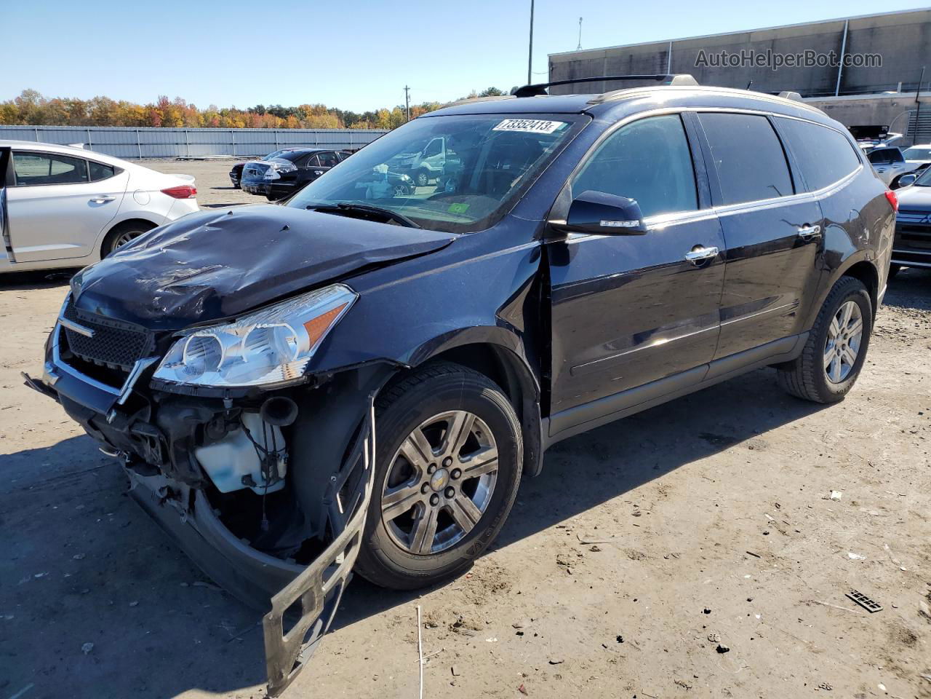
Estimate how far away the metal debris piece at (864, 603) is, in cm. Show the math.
Edge pixels: (848, 592), (879, 611)
Actual size ≈ 14.9 cm
Size in the image = √((879 - 848)² + (611 - 592)²) = 36 px
Focal length ≈ 730 px
Distance from the camera = focal length · actual size / size in the image = 730 · 14.9 / 36 = 302.1 cm
